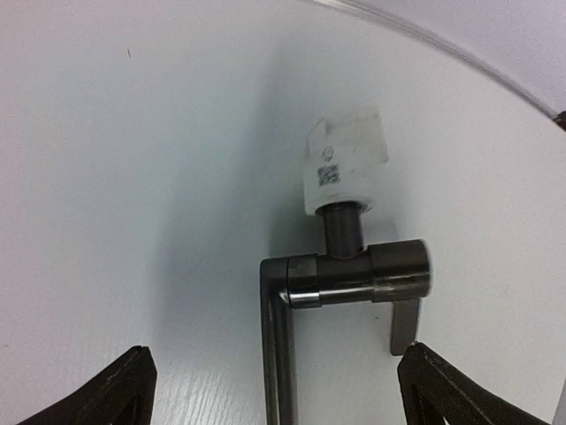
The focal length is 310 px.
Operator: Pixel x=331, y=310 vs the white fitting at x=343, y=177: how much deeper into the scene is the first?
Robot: about 1.0 inches
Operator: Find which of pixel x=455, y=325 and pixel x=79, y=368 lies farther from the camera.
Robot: pixel x=455, y=325
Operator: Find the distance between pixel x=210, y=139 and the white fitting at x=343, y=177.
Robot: about 3.3 inches
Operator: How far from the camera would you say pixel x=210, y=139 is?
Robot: about 6.9 inches
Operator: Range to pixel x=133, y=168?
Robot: about 6.5 inches
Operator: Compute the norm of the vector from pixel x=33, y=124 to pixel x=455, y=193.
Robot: about 11.9 inches
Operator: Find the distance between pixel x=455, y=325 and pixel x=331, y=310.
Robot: about 3.6 inches
